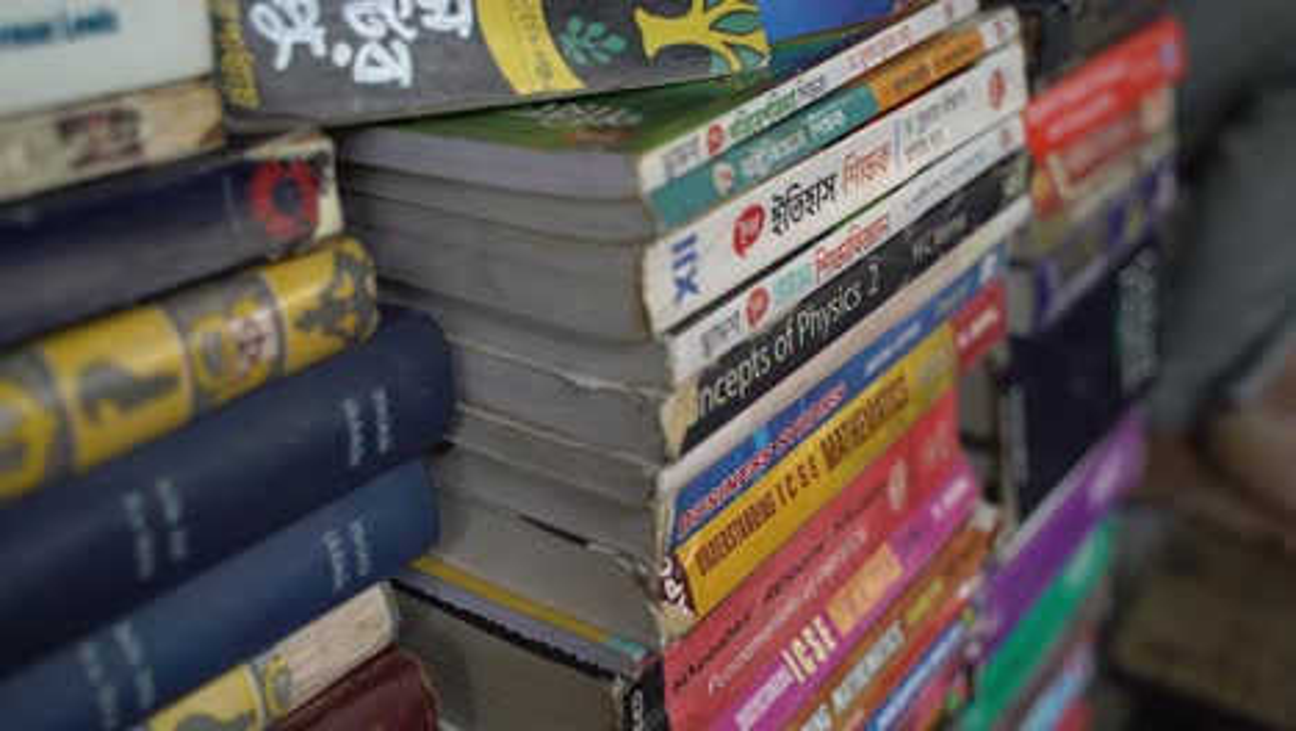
### will need to grip the book spine seen at (x=823, y=189), how wide is it
The width across the book spine seen at (x=823, y=189) works out to 0.031 meters.

